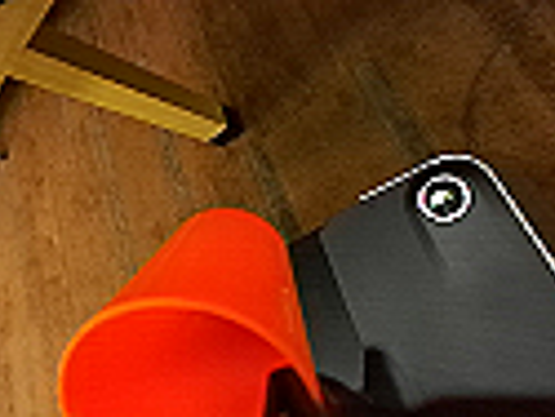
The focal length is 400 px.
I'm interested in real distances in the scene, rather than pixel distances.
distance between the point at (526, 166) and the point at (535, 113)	91mm.
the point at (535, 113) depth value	719mm.
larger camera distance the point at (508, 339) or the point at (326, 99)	The point at (326, 99).
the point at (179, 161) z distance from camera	1198mm.
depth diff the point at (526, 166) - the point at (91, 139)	-800mm.
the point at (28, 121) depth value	1873mm.
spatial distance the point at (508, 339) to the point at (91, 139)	1510mm.
